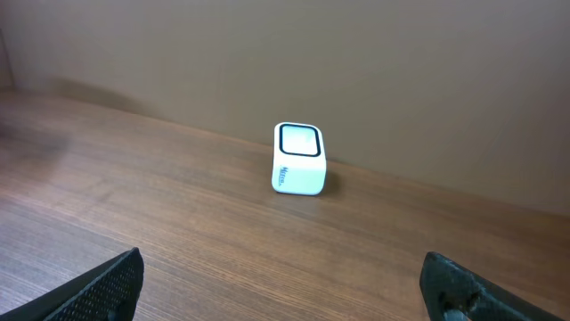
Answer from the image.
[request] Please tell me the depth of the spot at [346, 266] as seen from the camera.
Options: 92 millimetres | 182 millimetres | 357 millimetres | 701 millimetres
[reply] 357 millimetres
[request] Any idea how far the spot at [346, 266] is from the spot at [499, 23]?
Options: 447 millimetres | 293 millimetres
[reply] 447 millimetres
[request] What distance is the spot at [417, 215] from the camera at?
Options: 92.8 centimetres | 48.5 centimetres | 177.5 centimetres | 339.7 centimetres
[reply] 48.5 centimetres
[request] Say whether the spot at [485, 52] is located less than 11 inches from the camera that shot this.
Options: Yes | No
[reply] No
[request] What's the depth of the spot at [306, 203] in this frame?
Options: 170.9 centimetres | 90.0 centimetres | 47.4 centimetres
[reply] 47.4 centimetres
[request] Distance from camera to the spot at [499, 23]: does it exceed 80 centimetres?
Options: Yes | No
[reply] No
